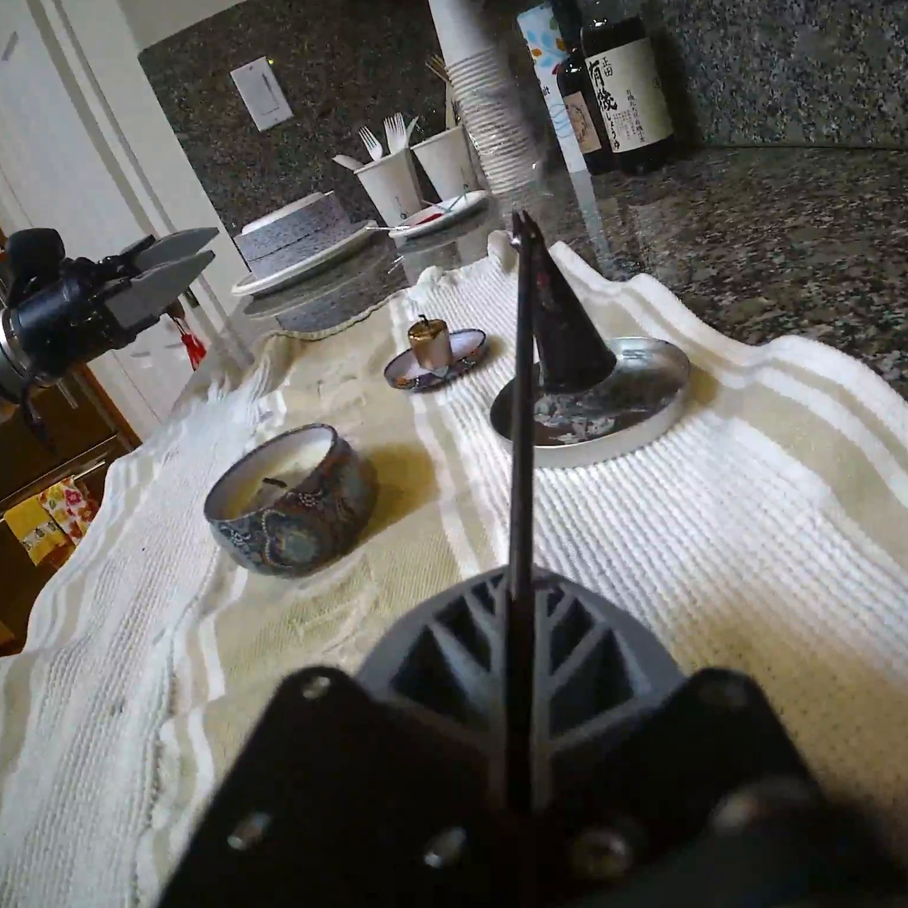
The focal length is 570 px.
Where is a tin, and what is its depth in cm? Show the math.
Pixel: (293, 498)
Opposite edges: (236, 562), (352, 446)
Span in pixels = sqrt((352 - 236)**2 + (562 - 446)**2) = 164 px
True span ~ 5.9 cm
Distance = focal length * true span / span in pixels = 570 * 5.9 / 164 = 20.5 cm
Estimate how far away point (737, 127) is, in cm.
53.8
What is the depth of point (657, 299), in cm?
26.8
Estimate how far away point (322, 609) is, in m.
0.18
